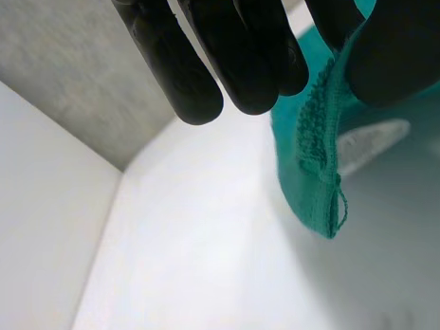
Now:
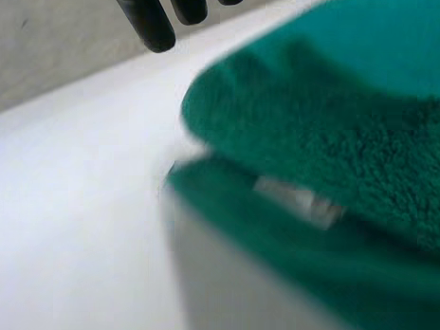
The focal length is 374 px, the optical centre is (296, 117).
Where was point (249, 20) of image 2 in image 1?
out of view
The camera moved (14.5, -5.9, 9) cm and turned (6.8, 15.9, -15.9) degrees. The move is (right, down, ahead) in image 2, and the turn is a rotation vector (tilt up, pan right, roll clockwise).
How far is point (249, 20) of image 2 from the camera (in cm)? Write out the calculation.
Same point in image 1: out of view, so can't triangulate
Estimated depth ~ 59.9 cm
